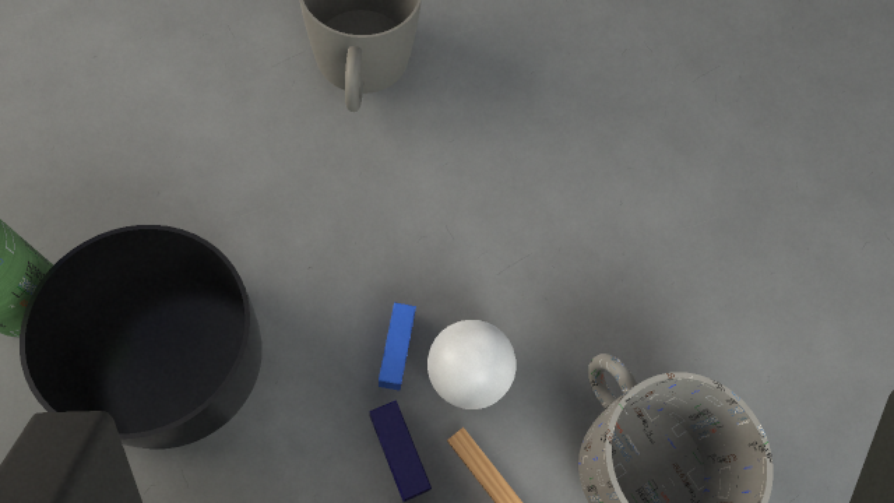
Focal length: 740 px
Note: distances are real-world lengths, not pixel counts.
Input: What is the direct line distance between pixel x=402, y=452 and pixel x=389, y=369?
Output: 0.05 meters
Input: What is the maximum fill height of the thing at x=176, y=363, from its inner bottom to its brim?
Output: 0.07 meters
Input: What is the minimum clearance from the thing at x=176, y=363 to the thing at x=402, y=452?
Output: 0.08 meters
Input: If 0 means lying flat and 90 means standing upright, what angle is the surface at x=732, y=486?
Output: 87°
